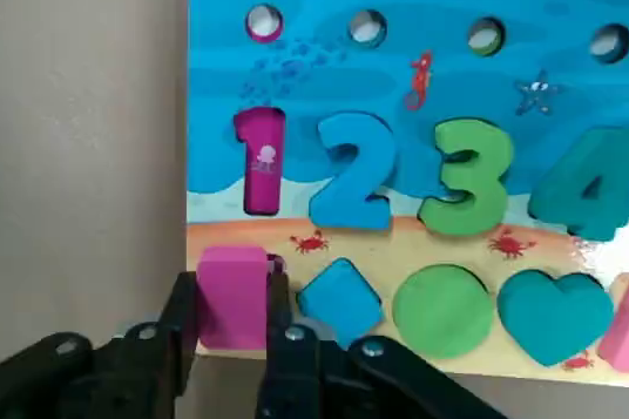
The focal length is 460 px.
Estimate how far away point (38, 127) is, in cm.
16.5
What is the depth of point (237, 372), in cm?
18.4
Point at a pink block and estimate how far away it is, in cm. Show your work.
Location: (232, 296)
Endpoints: (233, 245), (233, 350)
Size in pixels = 350 - 245 = 105 px
Actual size ~ 3.2 cm
Depth = focal length * actual size / size in pixels = 460 * 3.2 / 105 = 14.0 cm
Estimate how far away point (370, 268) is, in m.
0.16
